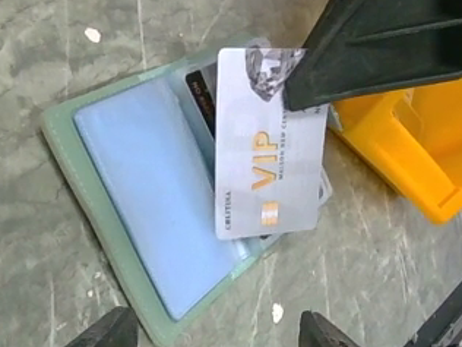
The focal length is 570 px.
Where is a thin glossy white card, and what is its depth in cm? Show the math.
Location: (266, 158)
Edge pixels: (273, 49), (273, 233)
Apparent span = 233 - 49 = 184 px
Real span ~ 8.5 cm
Depth = focal length * real span / apparent span = 570 * 8.5 / 184 = 26.3 cm
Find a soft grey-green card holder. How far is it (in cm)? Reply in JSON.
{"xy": [141, 188], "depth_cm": 23.5}
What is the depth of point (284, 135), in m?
0.262
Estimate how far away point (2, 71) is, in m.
0.210
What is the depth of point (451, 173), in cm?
40.4
